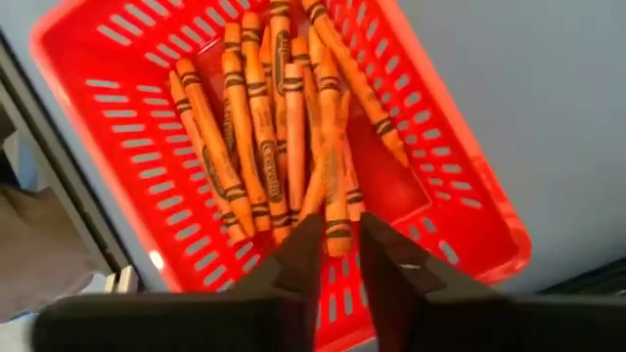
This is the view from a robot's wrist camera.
the orange crayon at pixel column 236, row 195 L/R of the gripper - left
the orange crayon at pixel column 236, row 195 z distance from camera - 143 millimetres
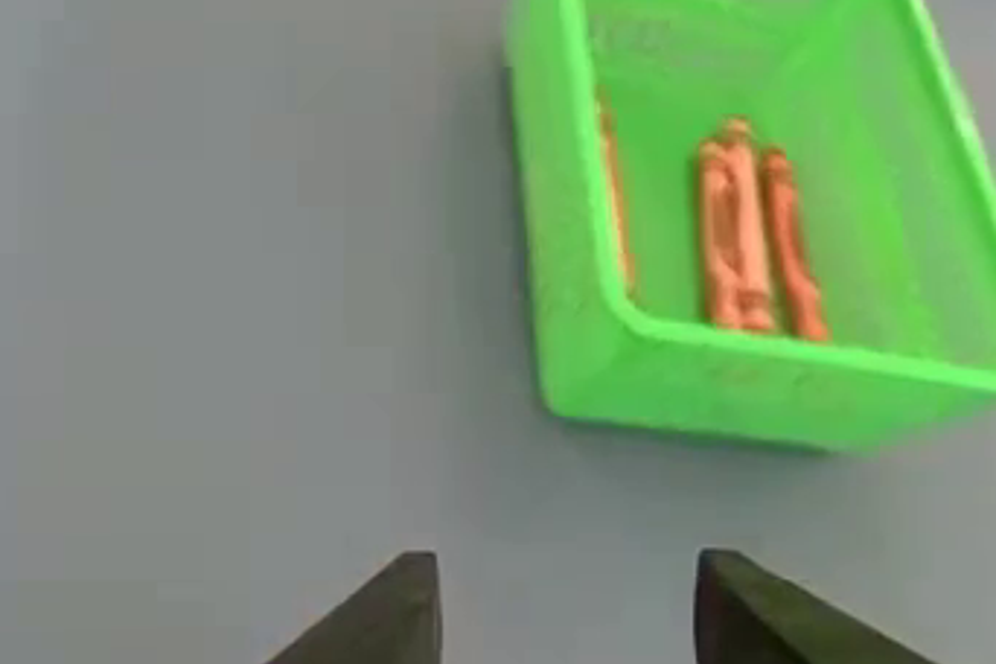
the green tray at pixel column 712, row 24 L/R of the gripper - right
the green tray z distance from camera - 281 millimetres
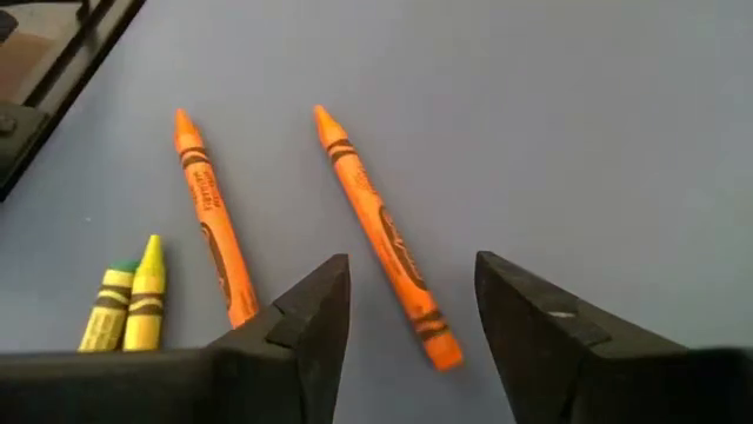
the orange crayon at pixel column 427, row 318 z distance from camera - 108 millimetres
